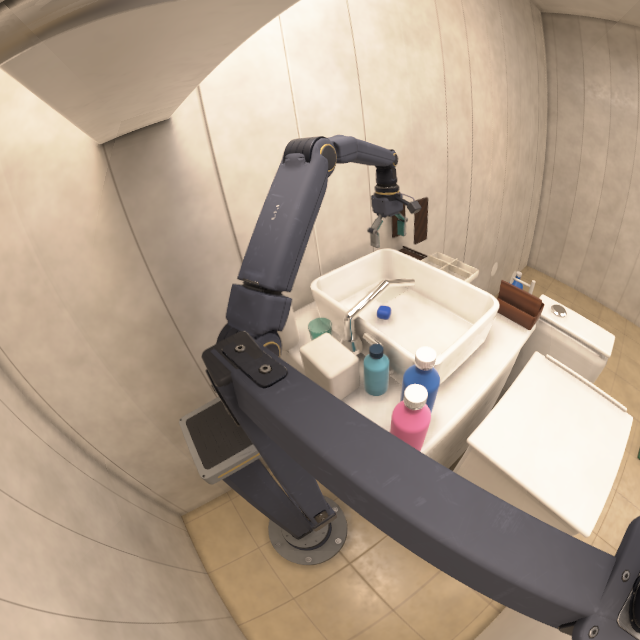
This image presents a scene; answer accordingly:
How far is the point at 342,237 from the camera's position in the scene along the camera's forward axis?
977 millimetres

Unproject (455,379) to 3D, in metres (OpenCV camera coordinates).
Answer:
(0.350, 0.154, 0.694)

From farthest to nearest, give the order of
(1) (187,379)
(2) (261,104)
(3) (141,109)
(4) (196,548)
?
1. (4) (196,548)
2. (1) (187,379)
3. (2) (261,104)
4. (3) (141,109)

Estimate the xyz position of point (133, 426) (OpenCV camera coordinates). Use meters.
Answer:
(-0.632, 0.361, 0.814)

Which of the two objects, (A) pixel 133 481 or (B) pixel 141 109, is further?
(A) pixel 133 481

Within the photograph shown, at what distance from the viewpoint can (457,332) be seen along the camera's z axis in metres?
0.80

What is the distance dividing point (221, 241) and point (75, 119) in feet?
1.81

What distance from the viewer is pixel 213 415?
52.1 cm

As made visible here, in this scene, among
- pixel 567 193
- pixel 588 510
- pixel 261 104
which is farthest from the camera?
pixel 567 193

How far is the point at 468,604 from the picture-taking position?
27.48 inches

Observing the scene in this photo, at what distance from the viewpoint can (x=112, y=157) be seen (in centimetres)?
47.1

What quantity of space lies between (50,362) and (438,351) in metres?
1.08

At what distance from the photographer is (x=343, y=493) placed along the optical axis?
0.353 feet

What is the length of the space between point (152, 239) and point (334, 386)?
56.5cm

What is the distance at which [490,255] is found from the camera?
1806mm

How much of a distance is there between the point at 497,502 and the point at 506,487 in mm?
692

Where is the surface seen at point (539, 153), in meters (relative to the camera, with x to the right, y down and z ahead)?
(1.857, -1.409, 1.715)

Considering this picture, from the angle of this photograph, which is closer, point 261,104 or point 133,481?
point 261,104

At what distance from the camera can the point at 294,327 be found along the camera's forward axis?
84.1 cm

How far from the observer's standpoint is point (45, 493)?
41.2 cm

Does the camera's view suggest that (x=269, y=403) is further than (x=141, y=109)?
No

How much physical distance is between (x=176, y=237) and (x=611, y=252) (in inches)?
123.85

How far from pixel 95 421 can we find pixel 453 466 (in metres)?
1.55
